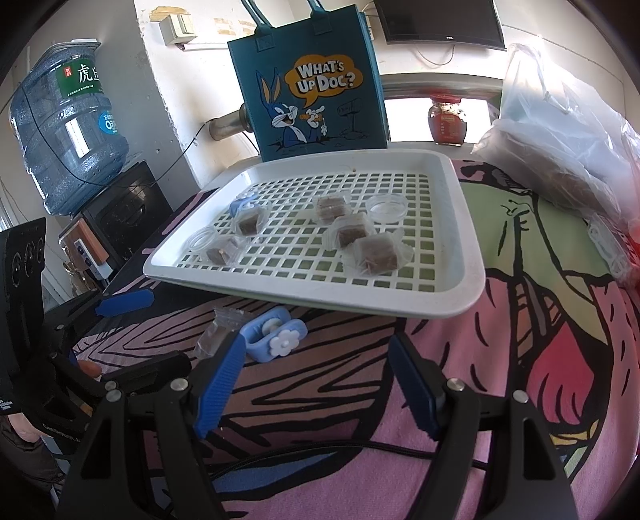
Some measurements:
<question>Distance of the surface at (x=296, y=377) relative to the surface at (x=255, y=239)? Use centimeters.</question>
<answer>15.2 cm</answer>
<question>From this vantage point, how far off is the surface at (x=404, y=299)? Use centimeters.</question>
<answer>12.2 cm</answer>
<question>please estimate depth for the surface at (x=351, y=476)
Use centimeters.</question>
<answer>9.0 cm</answer>
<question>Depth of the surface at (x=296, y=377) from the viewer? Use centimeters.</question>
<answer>14.2 cm</answer>
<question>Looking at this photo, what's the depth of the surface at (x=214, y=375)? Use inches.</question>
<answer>3.1 in</answer>
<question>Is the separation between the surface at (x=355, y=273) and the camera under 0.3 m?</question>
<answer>yes</answer>
